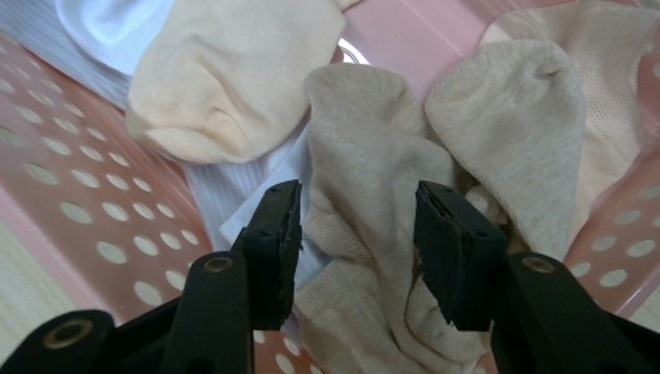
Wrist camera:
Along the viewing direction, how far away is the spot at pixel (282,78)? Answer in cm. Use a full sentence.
Looking through the camera, the spot at pixel (282,78) is about 14 cm away.
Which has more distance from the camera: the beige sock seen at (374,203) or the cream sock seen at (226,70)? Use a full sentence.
Of the cream sock seen at (226,70) and the beige sock seen at (374,203), the one farther from the camera is the cream sock.
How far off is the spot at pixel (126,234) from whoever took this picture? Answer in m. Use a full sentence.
Along the camera's viewing axis, the spot at pixel (126,234) is 0.10 m out.
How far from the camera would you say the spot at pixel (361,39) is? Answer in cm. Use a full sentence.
Measured from the camera, the spot at pixel (361,39) is 17 cm away.
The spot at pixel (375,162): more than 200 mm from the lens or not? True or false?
False
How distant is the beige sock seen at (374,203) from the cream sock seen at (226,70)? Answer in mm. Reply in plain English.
Straight-line distance, the cream sock seen at (226,70) to the beige sock seen at (374,203): 82 mm.
